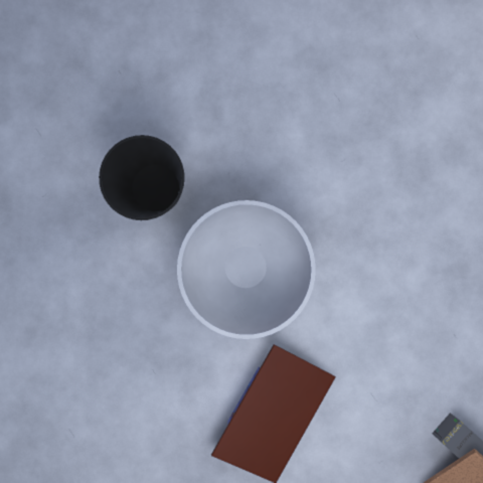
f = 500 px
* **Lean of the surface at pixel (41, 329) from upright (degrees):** 90°
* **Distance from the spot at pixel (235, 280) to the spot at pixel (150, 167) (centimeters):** 17.5 cm
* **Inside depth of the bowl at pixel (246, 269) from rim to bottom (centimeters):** 7.6 cm
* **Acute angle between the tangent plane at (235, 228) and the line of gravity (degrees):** 47°
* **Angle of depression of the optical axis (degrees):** 89°
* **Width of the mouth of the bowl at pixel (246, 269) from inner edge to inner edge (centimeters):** 14.1 cm
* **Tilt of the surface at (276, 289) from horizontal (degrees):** 40°
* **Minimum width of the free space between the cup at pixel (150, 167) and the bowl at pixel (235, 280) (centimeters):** 2.9 cm
